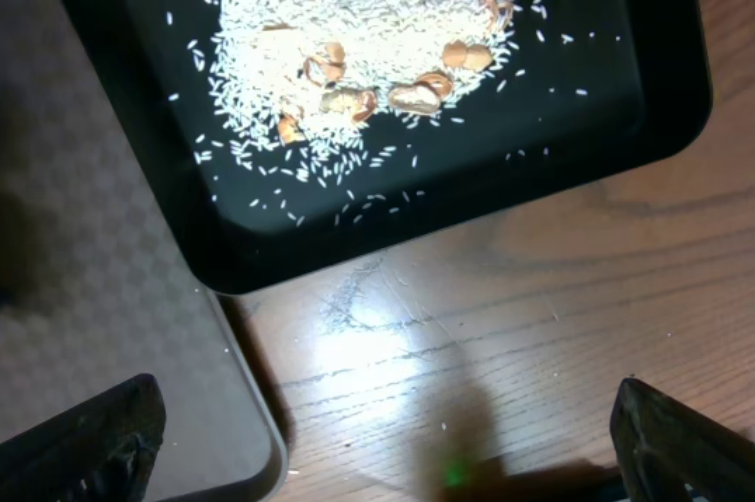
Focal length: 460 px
What's the remaining forward stroke to the brown tray located at (91, 309)? -> ~17.9 cm
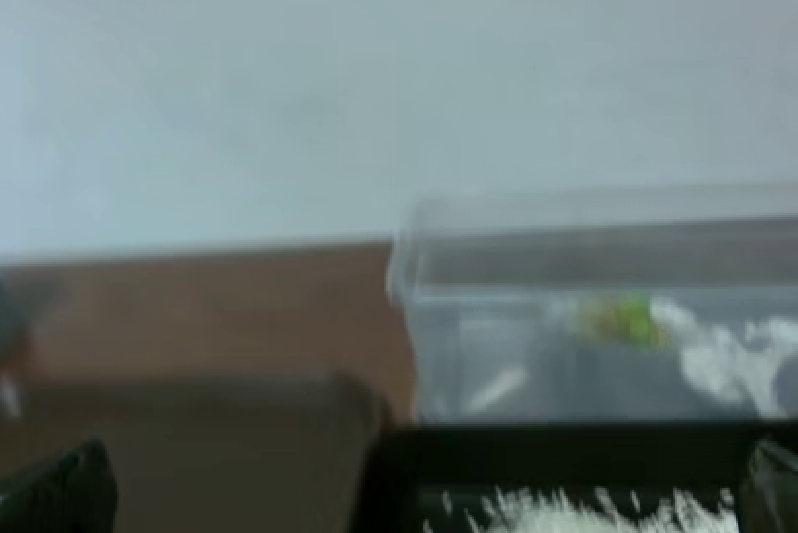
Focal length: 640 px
What's the remaining forward stroke to the black tray located at (582, 453)? -> ~17.8 cm
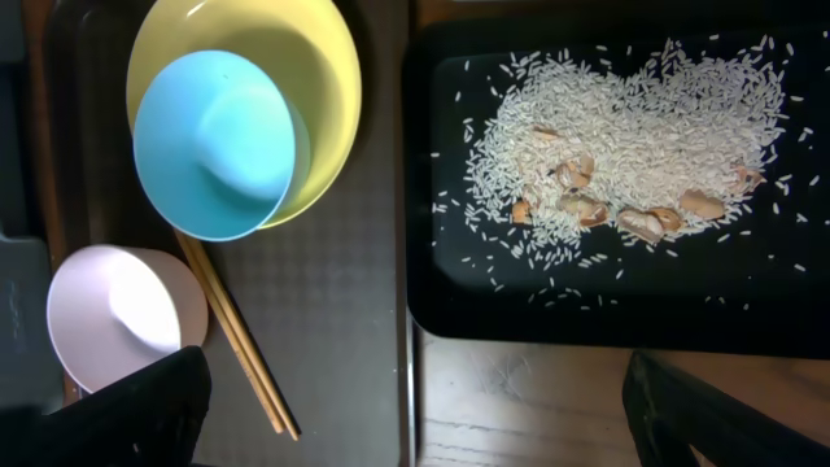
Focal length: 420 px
What's the remaining forward stroke to the yellow plate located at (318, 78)? -> ~23.7 cm
